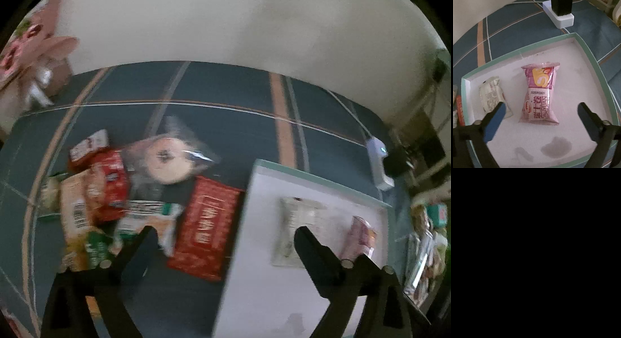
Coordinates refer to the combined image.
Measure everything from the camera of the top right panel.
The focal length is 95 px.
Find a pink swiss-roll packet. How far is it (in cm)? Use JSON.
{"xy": [541, 93], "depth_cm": 13.4}
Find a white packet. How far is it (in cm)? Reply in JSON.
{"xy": [492, 92], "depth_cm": 16.7}
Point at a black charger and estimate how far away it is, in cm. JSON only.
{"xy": [561, 13], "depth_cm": 19.0}
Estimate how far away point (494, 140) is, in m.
0.15
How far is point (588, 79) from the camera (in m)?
0.17
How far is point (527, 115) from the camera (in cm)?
13.2
